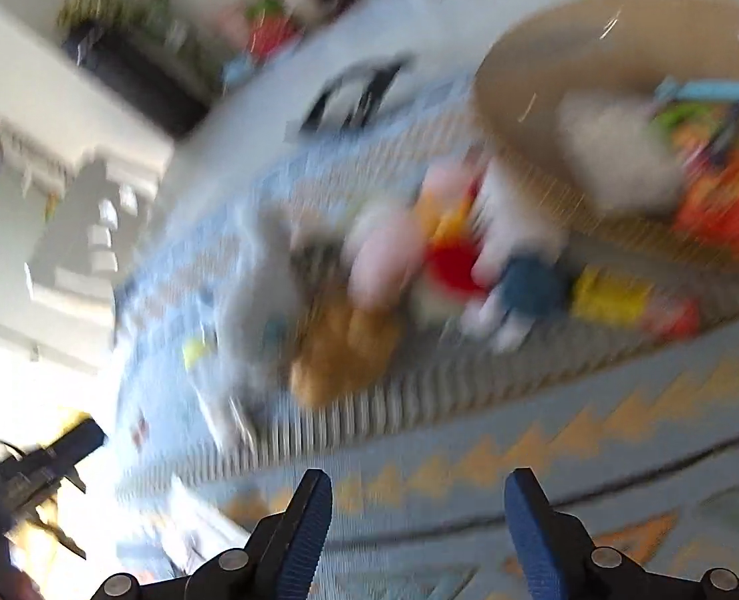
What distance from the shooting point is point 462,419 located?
205mm

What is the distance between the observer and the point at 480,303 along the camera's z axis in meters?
0.193

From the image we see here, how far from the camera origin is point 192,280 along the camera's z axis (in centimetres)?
43.7

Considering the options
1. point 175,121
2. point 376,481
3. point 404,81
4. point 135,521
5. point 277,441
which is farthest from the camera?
point 175,121

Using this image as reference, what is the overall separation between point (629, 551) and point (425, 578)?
104 millimetres

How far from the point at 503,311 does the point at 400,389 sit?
0.262 feet

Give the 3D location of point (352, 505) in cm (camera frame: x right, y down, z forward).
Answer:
(-1.2, 11.6, 21.5)

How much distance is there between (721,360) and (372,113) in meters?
0.357

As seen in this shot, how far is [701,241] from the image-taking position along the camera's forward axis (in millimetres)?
141

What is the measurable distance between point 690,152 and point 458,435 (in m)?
0.201

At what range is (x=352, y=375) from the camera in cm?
21.5

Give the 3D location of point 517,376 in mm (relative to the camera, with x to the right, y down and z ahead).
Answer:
(76, 38, 200)

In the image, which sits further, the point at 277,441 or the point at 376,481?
the point at 277,441

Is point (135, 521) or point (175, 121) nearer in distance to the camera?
point (135, 521)

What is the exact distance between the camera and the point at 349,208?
1.109ft

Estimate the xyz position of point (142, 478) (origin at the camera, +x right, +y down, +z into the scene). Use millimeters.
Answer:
(-236, 166, 344)

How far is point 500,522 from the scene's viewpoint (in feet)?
0.554

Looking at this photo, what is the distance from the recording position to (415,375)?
0.764 feet

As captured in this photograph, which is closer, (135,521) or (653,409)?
(653,409)

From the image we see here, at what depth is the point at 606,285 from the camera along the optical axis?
18.7cm

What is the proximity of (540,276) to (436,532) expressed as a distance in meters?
0.138

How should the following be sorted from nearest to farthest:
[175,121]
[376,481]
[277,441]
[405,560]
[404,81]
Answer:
[405,560]
[376,481]
[277,441]
[404,81]
[175,121]

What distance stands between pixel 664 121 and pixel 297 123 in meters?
0.411
